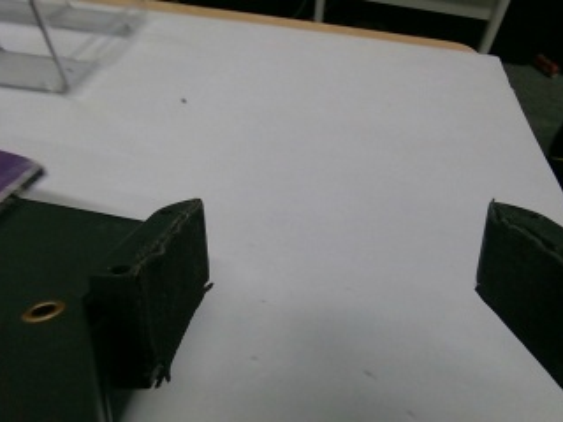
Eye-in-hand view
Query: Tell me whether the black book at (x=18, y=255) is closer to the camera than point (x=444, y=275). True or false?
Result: true
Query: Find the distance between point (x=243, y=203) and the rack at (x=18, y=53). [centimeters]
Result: approx. 25.4 cm
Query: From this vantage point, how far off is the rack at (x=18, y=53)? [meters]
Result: approx. 0.325 m
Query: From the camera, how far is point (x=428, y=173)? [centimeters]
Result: approx. 23.1 cm
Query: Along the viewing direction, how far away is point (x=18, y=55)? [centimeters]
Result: approx. 32.4 cm
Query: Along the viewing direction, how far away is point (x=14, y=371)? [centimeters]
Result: approx. 5.1 cm
